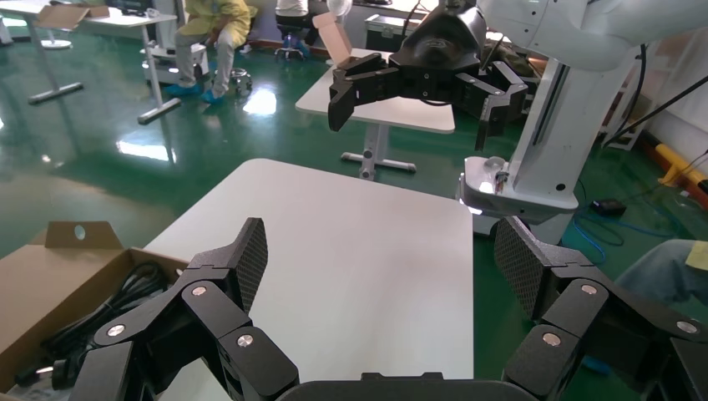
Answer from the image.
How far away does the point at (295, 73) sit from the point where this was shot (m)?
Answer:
4.849 m
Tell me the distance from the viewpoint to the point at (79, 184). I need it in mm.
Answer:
2278 mm
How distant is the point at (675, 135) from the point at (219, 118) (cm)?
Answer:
417.4 cm
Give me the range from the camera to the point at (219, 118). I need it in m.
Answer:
3.359 m
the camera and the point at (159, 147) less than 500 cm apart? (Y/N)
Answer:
Y
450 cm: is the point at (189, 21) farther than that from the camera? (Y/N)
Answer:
N
